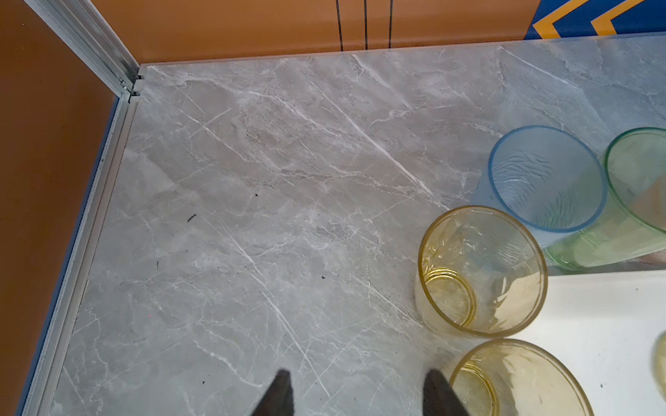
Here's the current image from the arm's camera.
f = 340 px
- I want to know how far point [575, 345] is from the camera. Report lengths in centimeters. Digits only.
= 31.4
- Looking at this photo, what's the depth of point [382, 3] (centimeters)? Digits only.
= 45.0
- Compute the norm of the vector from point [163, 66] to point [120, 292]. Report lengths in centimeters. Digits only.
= 30.8
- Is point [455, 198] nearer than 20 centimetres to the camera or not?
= No
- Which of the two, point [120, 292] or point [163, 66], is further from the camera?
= point [163, 66]
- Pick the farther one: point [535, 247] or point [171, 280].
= point [171, 280]
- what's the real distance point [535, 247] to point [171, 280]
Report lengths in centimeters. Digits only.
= 36.0
